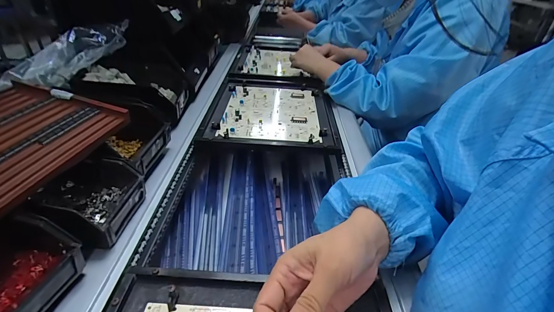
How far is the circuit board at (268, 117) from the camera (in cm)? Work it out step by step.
Edges: (214, 134), (322, 141)
True size ≈ 25.1 cm
Size in the image = √((322 - 214)² + (141 - 134)²) = 108 px
Focal length ≈ 290 px
Depth = focal length · true size / size in the image = 290 · 25.1 / 108 = 67.4 cm
